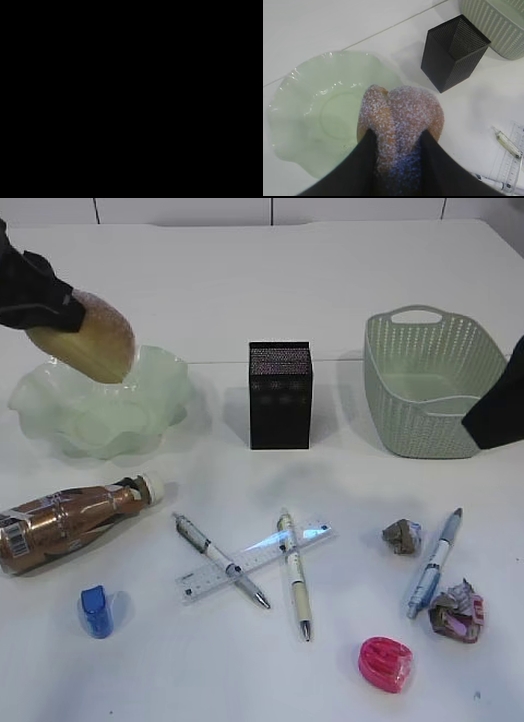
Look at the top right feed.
[request] How far apart are the pale green plate at (300,123) and the sugared bread at (399,115) in real space, point to point? (in centimeters) Tell me briefly.
[reply] Roughly 28.9 cm.
[request] Distance from point (279,83) to point (419,48)? (in centimeters) Tell me briefly.
[reply] Around 29.7 cm, point to point.
[request] For this image, determine the depth of the sugared bread at (399,115). (in centimeters) Tell me briefly.
[reply] Looks like 11.0 cm.
[request] depth from camera for the pale green plate at (300,123)
(in centimeters) Tell me briefly.
[reply] About 34.5 cm.
